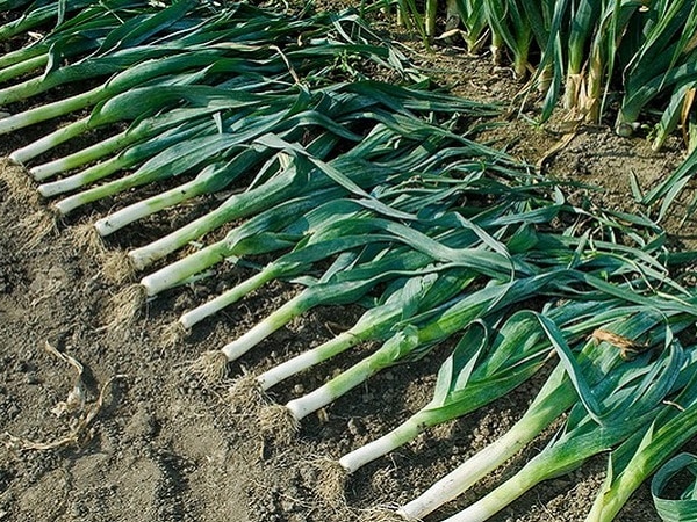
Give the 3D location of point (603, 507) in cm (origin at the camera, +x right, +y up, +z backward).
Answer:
(45, -44, -200)

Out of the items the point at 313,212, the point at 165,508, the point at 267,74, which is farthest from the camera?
the point at 267,74

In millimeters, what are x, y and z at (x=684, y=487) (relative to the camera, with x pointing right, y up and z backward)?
(624, -422, -2088)

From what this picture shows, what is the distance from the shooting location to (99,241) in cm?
257

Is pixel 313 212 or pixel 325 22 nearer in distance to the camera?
pixel 313 212

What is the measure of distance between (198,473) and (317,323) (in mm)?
421

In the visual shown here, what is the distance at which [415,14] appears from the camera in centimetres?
303

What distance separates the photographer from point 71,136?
280cm

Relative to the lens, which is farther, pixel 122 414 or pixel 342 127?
pixel 342 127

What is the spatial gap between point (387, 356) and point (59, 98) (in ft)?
4.26

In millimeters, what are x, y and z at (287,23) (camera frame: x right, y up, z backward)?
(-163, 637, -3047)

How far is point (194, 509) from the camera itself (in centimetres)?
211

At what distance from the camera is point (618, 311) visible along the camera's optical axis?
2.22m

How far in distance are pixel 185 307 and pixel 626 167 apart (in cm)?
111

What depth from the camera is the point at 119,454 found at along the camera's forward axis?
7.20ft

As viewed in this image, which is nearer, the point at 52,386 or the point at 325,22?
the point at 52,386

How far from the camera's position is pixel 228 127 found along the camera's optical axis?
270 centimetres

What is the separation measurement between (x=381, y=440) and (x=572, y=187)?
84 cm

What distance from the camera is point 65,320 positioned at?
2442 mm

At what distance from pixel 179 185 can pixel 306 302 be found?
22.8 inches

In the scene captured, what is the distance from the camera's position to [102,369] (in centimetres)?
235

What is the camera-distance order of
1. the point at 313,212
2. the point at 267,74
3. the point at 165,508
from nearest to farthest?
the point at 165,508 → the point at 313,212 → the point at 267,74

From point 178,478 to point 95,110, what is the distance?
104 cm
